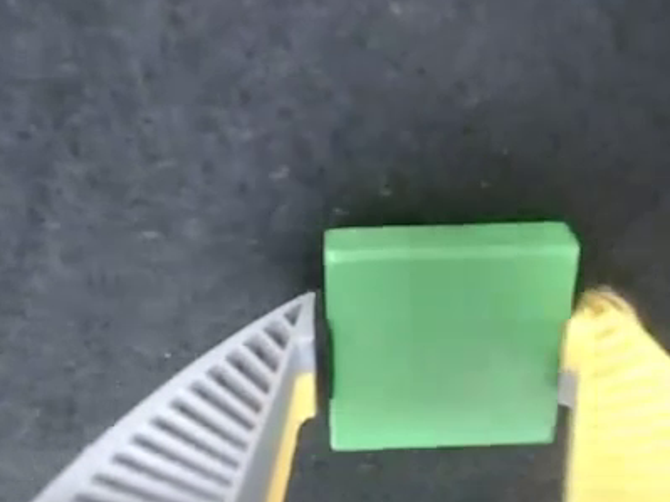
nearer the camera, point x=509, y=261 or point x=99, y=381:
point x=509, y=261
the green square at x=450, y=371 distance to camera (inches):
4.4
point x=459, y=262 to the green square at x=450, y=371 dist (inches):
0.8
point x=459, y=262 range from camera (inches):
4.0
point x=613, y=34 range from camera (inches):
3.8
